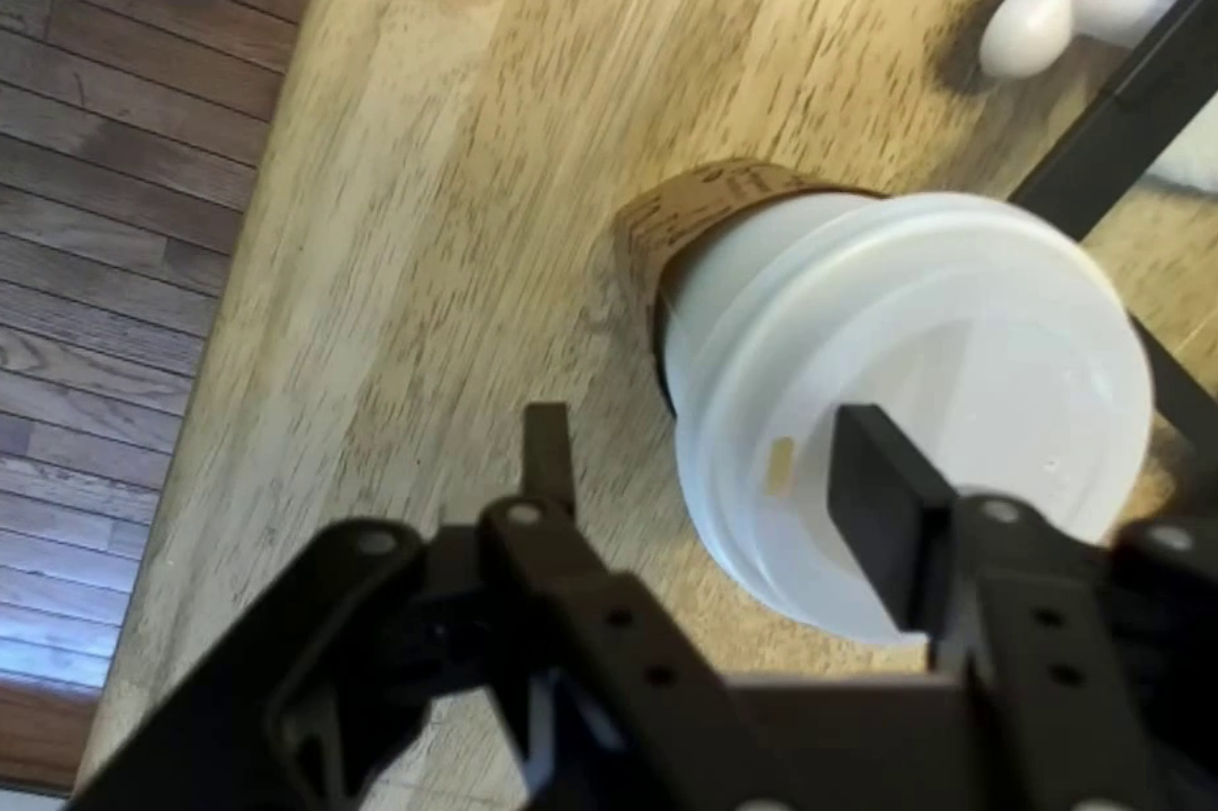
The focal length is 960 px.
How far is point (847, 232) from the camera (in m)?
0.159
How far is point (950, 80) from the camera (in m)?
0.264
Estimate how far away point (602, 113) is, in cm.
25.6
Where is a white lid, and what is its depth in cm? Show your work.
Position in the image: (941, 315)
Opposite edges: (693, 519), (1117, 302)
Size in the image = √((1117 − 693)² + (519 − 302)²) = 476 px
Actual size ≈ 8.0 cm
Distance from the camera = focal length × actual size ÷ size in the image = 960 × 8.0 ÷ 476 = 16.1 cm
